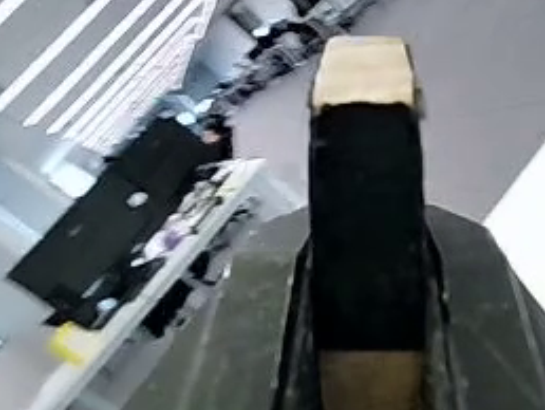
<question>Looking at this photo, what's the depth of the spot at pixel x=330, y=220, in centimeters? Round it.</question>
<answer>The camera is 7 centimeters from the spot at pixel x=330, y=220.</answer>
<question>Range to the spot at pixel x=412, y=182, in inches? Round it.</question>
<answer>Depth: 3 inches.</answer>
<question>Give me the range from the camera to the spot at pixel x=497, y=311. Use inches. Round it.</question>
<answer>The spot at pixel x=497, y=311 sits about 3 inches away.</answer>
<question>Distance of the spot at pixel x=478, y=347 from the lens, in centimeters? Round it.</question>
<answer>Somewhere near 7 centimeters.</answer>
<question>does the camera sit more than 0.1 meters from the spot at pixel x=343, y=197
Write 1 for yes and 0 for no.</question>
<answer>0</answer>
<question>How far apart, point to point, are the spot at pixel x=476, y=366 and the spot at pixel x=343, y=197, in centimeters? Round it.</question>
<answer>It's about 2 centimeters.</answer>
